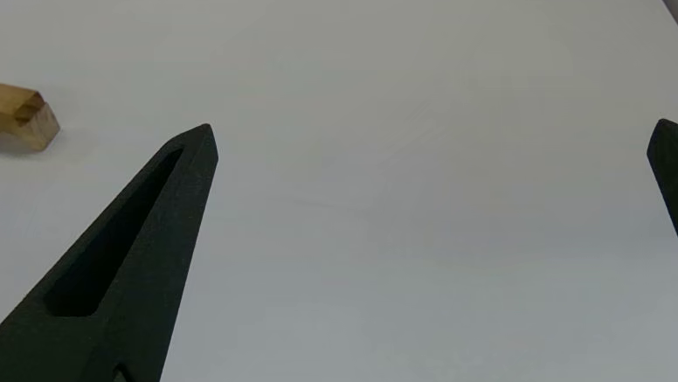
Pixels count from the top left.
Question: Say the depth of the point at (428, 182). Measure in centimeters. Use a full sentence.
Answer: The distance from the camera to the point at (428, 182) is 40.8 centimeters.

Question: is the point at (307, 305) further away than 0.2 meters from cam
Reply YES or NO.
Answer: YES

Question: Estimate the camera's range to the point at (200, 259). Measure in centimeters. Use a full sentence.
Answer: The distance from the camera to the point at (200, 259) is 37.1 centimeters.

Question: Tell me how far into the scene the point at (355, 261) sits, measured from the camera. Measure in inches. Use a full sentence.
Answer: The point at (355, 261) has a depth from the camera of 14.3 inches.

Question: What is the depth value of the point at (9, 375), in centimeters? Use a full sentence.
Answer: The range from the camera to the point at (9, 375) is 7.2 centimeters.

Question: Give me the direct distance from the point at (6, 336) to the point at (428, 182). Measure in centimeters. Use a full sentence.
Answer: From the point at (6, 336) to the point at (428, 182) it is 34.9 centimeters.

